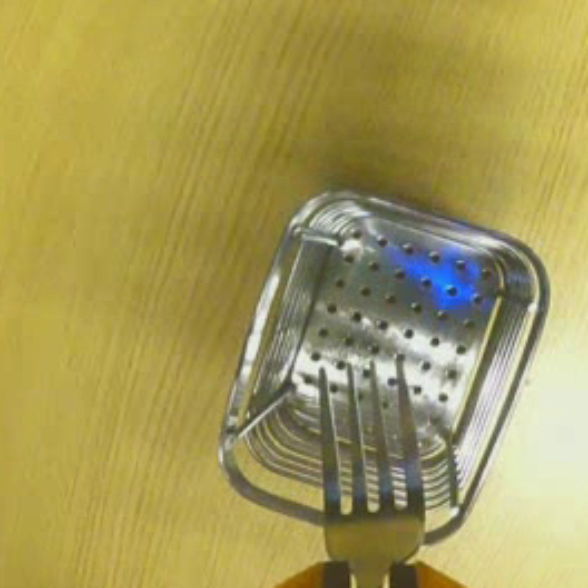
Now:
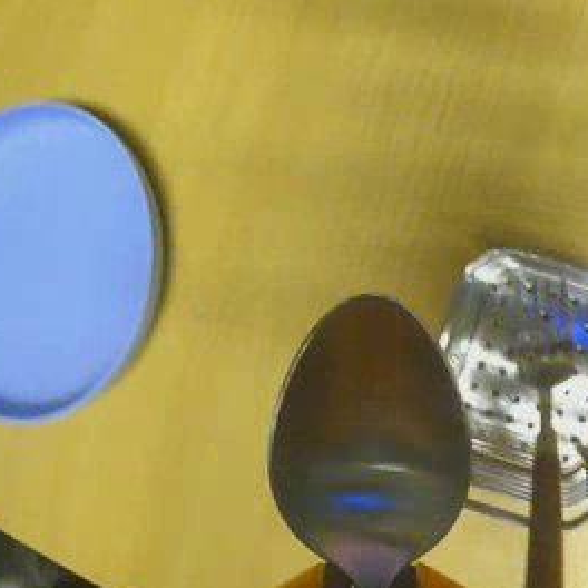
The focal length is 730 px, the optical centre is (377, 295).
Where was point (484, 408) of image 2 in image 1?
[328, 382]
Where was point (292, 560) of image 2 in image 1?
[119, 555]
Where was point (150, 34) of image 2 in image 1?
out of view
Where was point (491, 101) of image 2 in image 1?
[347, 25]
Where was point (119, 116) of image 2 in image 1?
out of view
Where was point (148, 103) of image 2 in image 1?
out of view
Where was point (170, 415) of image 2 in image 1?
out of view
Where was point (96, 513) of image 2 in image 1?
out of view
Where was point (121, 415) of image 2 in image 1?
out of view
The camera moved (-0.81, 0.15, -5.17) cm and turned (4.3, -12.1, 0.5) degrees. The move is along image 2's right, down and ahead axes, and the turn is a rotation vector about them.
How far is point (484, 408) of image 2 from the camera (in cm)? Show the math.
Match in image 1: (328, 382)
Lens distortion: too large to triangulate
Depth ≈ 31.1 cm
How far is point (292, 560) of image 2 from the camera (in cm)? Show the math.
Match in image 1: (119, 555)
Lens distortion: too large to triangulate
Depth ≈ 36.2 cm
